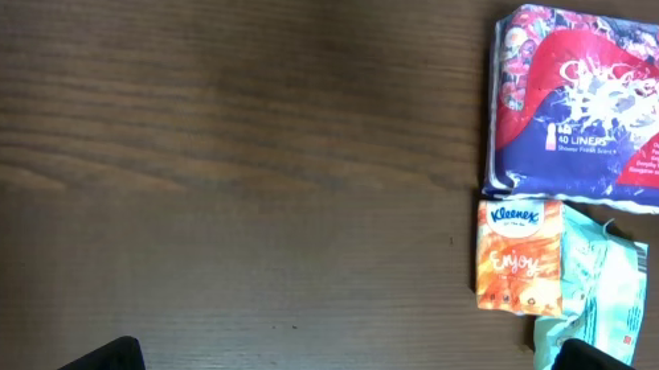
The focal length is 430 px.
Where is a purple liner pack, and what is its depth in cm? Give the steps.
Location: (588, 110)
Opposite edges: (586, 201), (597, 16)
Apparent size = √((597 - 586)² + (201 - 16)²) = 185 px
Real size ≈ 12.0 cm
Depth = focal length · real size / apparent size = 430 · 12.0 / 185 = 27.9 cm
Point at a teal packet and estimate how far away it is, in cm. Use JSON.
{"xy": [605, 262], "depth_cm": 28.6}
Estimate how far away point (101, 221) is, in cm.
27.2
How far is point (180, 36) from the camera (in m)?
0.29
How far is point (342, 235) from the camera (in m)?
0.30
